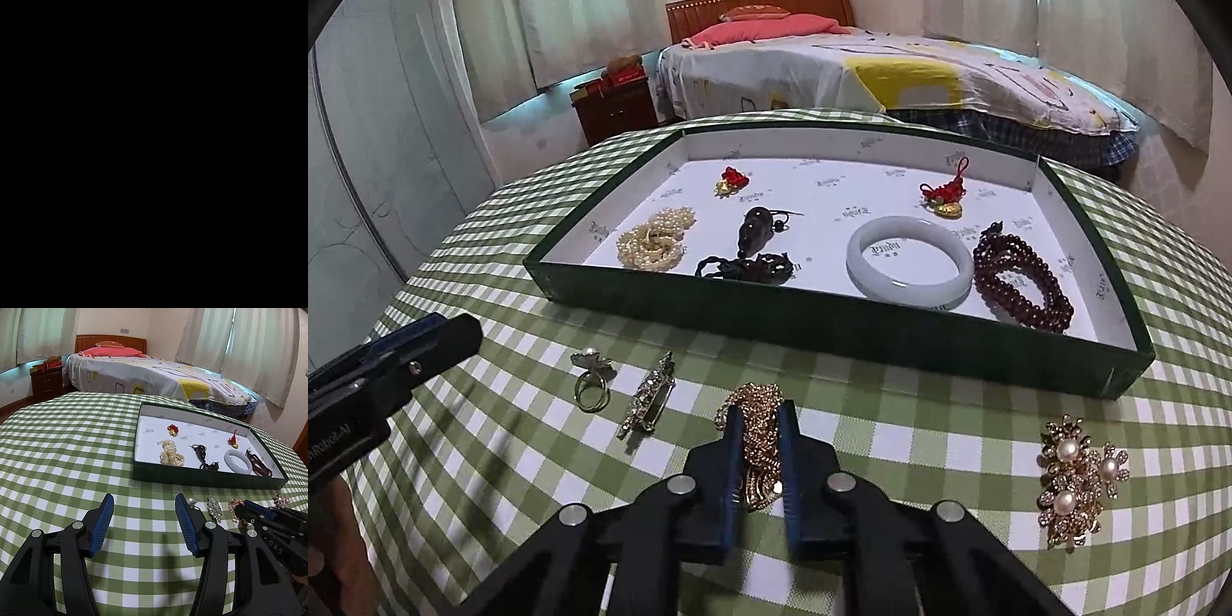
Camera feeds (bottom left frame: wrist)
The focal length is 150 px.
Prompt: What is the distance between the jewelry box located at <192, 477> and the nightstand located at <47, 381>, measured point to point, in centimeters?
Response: It's about 209.3 centimeters.

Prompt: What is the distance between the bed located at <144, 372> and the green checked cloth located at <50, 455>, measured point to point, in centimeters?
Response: It's about 59.5 centimeters.

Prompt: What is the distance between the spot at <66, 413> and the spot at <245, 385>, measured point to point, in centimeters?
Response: It's about 180.8 centimeters.

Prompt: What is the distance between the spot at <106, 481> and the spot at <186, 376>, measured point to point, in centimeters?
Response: It's about 71.0 centimeters.

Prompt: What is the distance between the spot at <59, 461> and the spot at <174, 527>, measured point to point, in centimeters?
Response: It's about 19.1 centimeters.

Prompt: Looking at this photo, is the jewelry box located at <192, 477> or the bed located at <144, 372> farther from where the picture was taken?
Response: The bed is more distant.

